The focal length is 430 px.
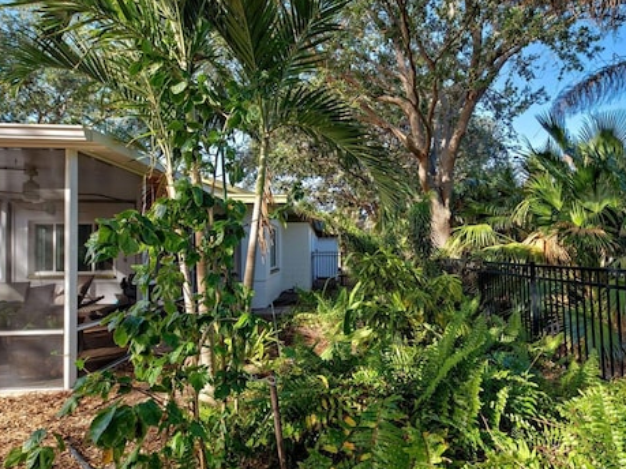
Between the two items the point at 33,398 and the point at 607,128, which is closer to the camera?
the point at 33,398

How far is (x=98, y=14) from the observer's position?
3291 mm

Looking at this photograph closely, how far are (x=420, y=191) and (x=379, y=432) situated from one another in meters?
7.93

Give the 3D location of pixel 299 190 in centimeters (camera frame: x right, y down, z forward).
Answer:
(-8, -31, 302)

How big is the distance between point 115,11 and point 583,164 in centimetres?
649

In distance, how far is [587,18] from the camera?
812 cm

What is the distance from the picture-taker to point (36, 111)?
16006 mm

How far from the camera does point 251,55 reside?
3.50 m

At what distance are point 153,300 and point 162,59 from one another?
3.83 feet

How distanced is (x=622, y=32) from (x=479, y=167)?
963 centimetres

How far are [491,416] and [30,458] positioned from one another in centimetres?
238

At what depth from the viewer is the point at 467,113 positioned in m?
9.66

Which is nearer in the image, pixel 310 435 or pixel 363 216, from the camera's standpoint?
pixel 310 435

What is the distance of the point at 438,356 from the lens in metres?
2.93

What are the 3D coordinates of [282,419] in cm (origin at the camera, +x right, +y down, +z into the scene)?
(-18, 117, 273)

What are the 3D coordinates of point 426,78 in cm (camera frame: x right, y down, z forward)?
(253, -345, 933)

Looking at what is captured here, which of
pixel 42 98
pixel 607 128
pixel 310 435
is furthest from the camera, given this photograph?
pixel 42 98

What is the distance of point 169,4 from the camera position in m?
3.28

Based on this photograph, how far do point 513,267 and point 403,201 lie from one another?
197cm

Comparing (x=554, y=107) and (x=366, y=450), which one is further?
(x=554, y=107)

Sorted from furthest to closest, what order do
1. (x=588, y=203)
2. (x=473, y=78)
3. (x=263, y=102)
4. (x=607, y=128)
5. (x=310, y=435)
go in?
(x=473, y=78) > (x=607, y=128) > (x=588, y=203) > (x=263, y=102) > (x=310, y=435)

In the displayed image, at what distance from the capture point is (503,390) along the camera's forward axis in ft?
8.36

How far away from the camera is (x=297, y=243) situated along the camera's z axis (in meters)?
14.1
